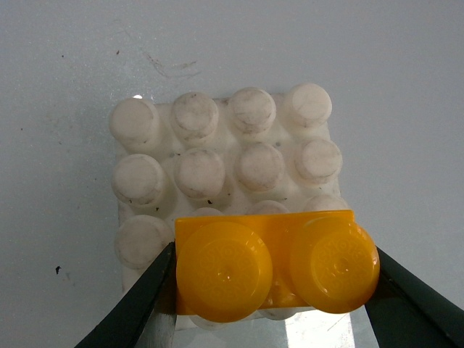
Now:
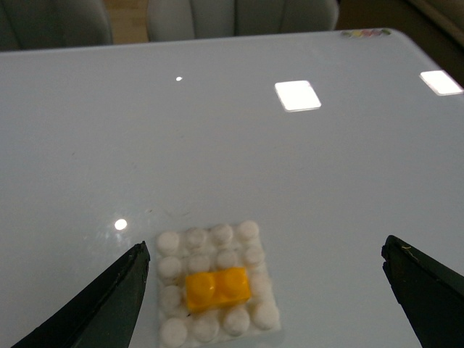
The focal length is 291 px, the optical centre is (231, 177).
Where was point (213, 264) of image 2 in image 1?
[232, 175]
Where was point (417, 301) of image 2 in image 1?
on the gripper
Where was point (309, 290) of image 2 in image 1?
[416, 230]
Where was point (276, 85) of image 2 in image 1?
out of view
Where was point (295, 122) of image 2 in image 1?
out of view
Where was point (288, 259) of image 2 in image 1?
[379, 168]
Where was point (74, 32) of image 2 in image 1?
out of view
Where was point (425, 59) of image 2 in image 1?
out of view
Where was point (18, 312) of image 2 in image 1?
out of view
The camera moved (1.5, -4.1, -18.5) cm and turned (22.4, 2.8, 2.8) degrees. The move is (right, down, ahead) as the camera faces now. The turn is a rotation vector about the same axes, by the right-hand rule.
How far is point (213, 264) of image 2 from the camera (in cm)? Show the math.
Same point in image 1: (232, 175)
Lens distortion: small
Without the rotation = (232, 175) rotated by (-22.4, -2.8, -2.8) degrees = (220, 295)
Shift in y = 295 - 264 = 31 px
Pixels from centre = 295 - 177 = 118 px
Depth = (focal length * move down - pixels from centre * move ahead) / shift = (291 * (-4.1) - 118 * (-18.5)) / 31 = (-1193.1 - (-2183)) / 31 = 989.9 / 31 = 31.9 cm
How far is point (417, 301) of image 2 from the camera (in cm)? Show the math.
Same point in image 1: it moves with the camera, so can't triangulate
Estimated depth ≈ 8.3 cm
